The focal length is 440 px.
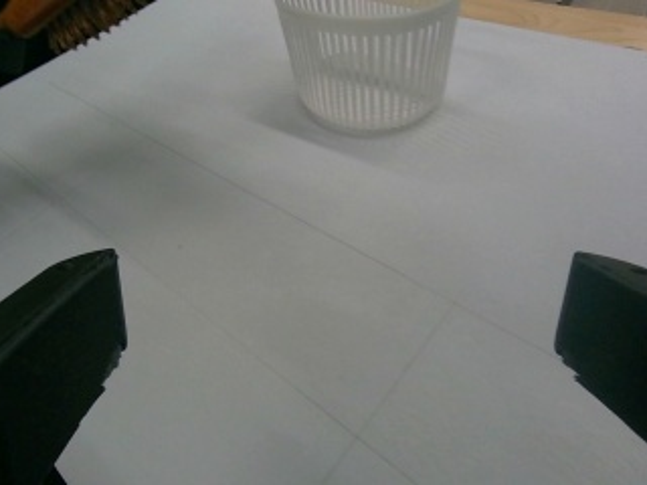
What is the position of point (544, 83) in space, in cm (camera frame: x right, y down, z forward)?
(18.0, -13.0, 36.8)

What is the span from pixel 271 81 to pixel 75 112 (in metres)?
0.206

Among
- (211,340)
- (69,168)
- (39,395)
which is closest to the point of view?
(39,395)

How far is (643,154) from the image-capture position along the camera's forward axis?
30.6 centimetres

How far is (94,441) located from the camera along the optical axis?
22.7cm

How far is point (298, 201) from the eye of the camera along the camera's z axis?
31.8 centimetres

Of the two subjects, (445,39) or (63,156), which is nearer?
(445,39)

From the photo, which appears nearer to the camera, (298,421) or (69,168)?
(298,421)

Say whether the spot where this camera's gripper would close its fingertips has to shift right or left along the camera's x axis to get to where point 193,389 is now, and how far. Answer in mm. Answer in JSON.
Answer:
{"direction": "left", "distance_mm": 75}

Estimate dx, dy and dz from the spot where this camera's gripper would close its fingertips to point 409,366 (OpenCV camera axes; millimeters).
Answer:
(42, 59, 120)

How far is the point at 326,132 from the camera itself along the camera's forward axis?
36.4 cm

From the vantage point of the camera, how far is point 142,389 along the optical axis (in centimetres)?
24.2

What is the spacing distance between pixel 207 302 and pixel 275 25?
364 mm

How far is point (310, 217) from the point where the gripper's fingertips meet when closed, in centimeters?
19.7

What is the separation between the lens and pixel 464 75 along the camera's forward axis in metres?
0.389

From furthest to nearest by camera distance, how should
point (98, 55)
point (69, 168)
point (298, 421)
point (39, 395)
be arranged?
point (98, 55) → point (69, 168) → point (298, 421) → point (39, 395)

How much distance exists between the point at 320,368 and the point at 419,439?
0.197ft

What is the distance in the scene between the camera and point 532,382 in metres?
0.221

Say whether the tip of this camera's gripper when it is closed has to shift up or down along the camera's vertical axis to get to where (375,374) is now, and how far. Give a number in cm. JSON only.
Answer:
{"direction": "down", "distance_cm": 6.3}

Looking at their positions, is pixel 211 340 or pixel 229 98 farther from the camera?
pixel 229 98

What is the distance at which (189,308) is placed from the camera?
27.2 cm

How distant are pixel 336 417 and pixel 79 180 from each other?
29.6 centimetres

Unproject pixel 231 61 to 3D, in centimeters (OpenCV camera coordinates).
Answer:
(-9.8, -19.2, 46.0)

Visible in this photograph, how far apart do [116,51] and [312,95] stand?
0.308 meters

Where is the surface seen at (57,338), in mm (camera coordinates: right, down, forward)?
(-41, 15, 65)

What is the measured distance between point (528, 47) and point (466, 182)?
0.610ft

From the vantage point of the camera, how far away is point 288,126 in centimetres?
37.7
